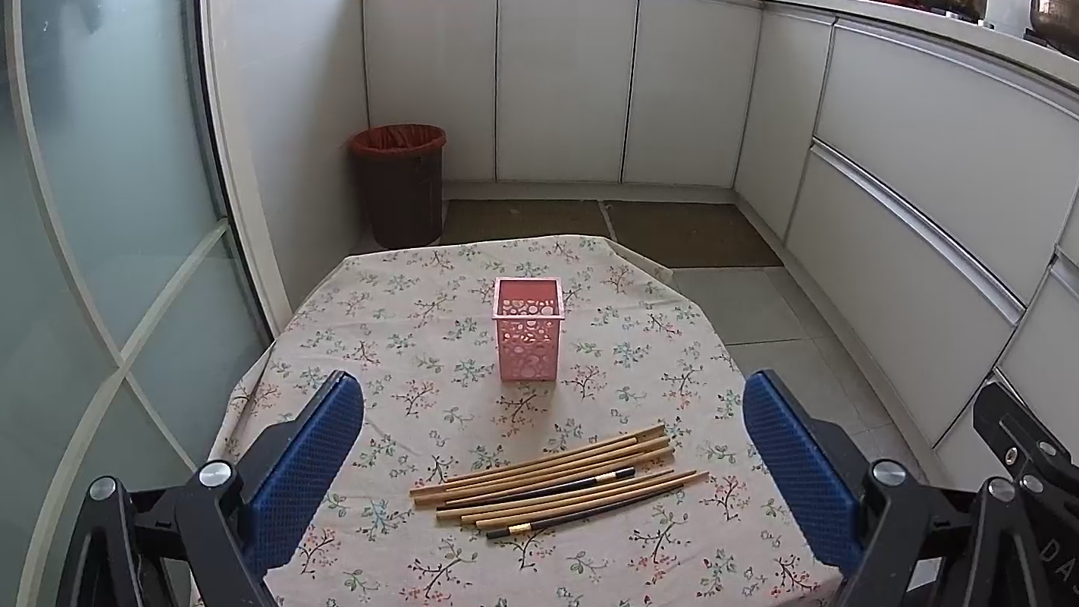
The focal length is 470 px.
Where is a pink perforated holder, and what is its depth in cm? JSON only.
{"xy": [537, 347], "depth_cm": 51.5}
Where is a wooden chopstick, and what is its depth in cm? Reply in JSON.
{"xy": [659, 429], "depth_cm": 48.0}
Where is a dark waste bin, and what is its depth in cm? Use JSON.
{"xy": [397, 161], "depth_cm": 111.1}
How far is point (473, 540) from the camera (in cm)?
36.1
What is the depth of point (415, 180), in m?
1.162
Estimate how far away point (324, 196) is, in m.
1.035
